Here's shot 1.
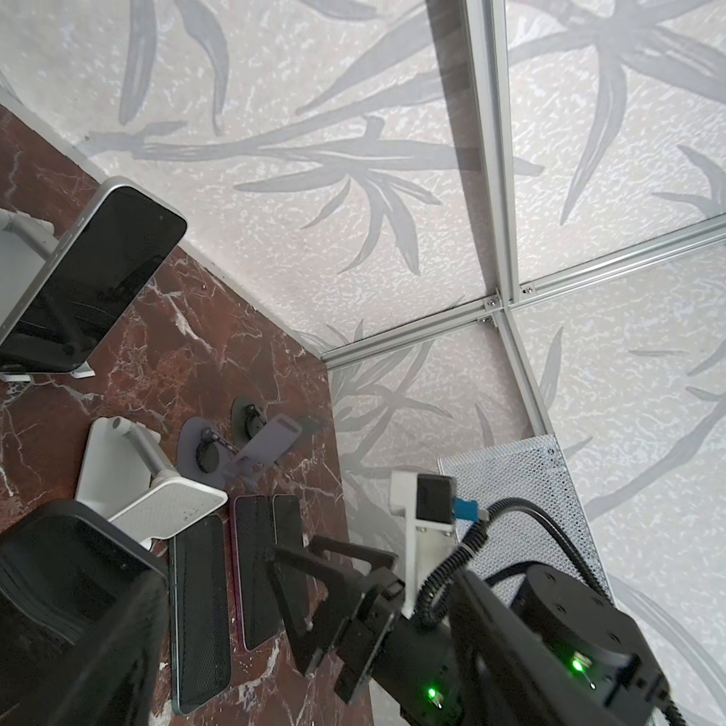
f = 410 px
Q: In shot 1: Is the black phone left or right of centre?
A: left
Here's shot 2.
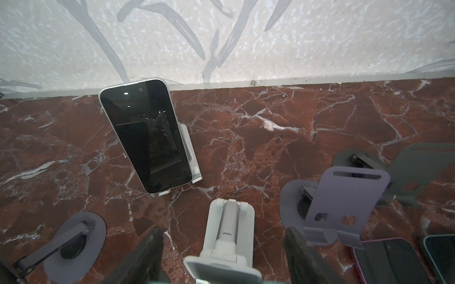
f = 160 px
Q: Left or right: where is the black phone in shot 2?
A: left
